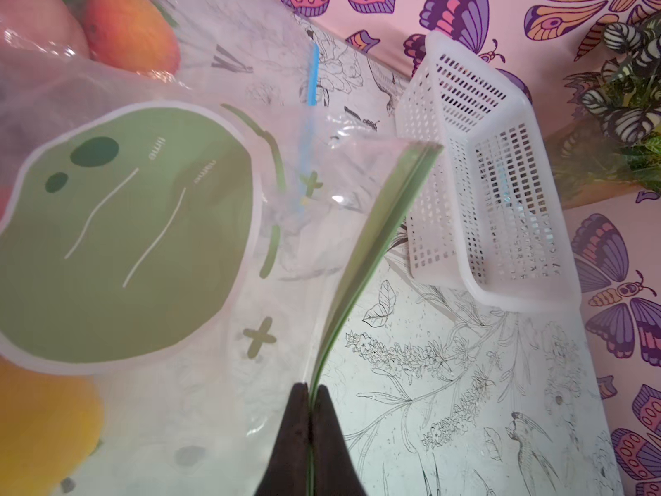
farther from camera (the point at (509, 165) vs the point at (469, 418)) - The point at (509, 165).
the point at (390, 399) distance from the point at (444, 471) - 11.2 centimetres.
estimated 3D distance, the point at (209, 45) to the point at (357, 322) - 35.3 centimetres.
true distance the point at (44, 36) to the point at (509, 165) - 61.5 centimetres.
